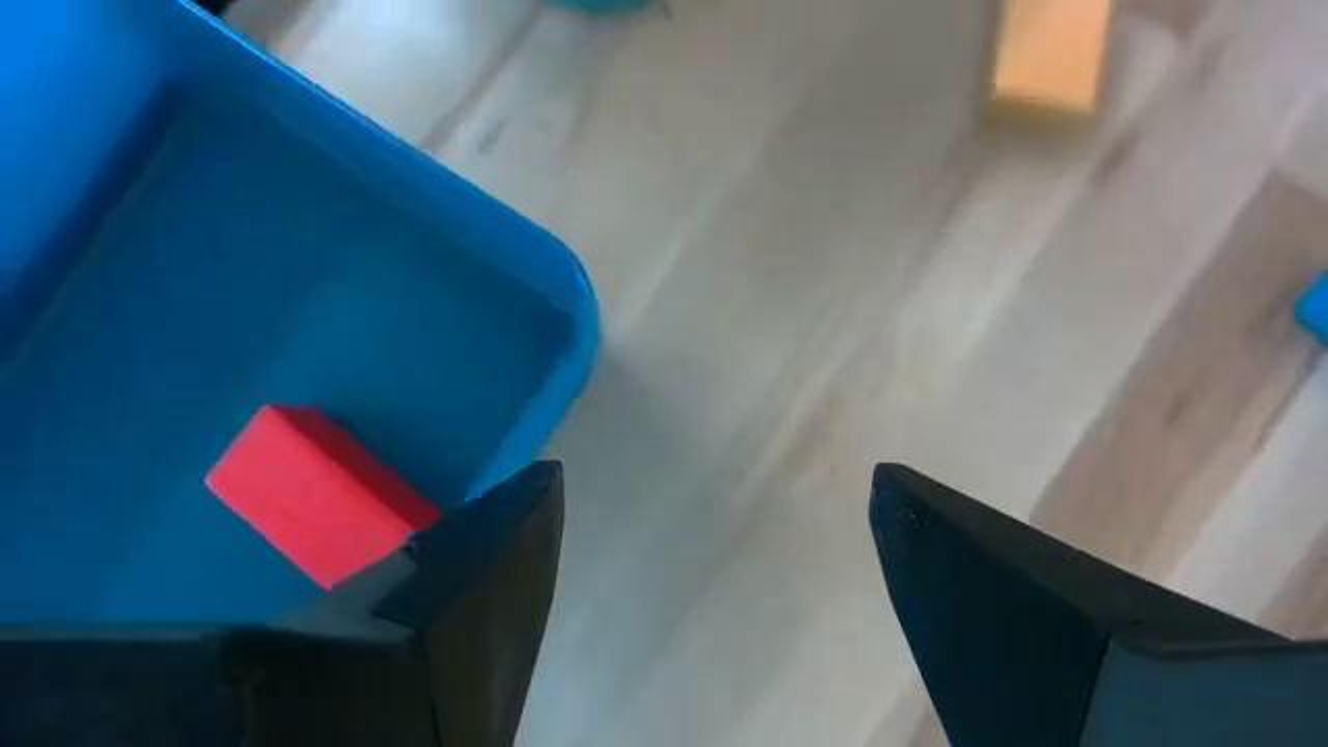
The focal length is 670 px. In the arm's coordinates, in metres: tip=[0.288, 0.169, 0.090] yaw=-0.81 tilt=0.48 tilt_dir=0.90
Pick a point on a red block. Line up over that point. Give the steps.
Red block: pixel (297, 478)
Spot straight below the gripper: (726, 480)
Gap right in the picture: about -0.119 m
Gap up in the picture: about 0.001 m
Picture right, in the arm's axes = (cos(yaw), sin(yaw)) = (cos(-0.81), sin(-0.81)) = (0.689, -0.724)
Picture up, in the arm's axes = (-sin(yaw), cos(yaw)) = (0.724, 0.689)
Move = gap right * picture right + gap up * picture up = -0.119 * (0.689, -0.724) + 0.001 * (0.724, 0.689) = (-0.081, 0.087) m
Goal = tip + move = (0.288, 0.169) + (-0.081, 0.087) = (0.207, 0.256) m
Length of the move = sqrt((-0.081)^2 + 0.087^2) = 0.119 m
Already lined up (within 0.02 m)? 0.119 >= 0.02, so no
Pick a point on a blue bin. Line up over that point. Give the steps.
Blue bin: pixel (256, 260)
Spot straight below the gripper: (726, 480)
Gap right in the picture: about -0.157 m
Gap up in the picture: about 0.073 m
Picture right, in the arm's axes = (cos(yaw), sin(yaw)) = (cos(-0.81), sin(-0.81)) = (0.689, -0.724)
Picture up, in the arm's axes = (-sin(yaw), cos(yaw)) = (0.724, 0.689)
Move = gap right * picture right + gap up * picture up = -0.157 * (0.689, -0.724) + 0.073 * (0.724, 0.689) = (-0.055, 0.164) m
Goal = tip + move = (0.288, 0.169) + (-0.055, 0.164) = (0.233, 0.333) m
Length of the move = sqrt((-0.055)^2 + 0.164^2) = 0.173 m
Already lined up (within 0.02 m)? 0.173 >= 0.02, so no
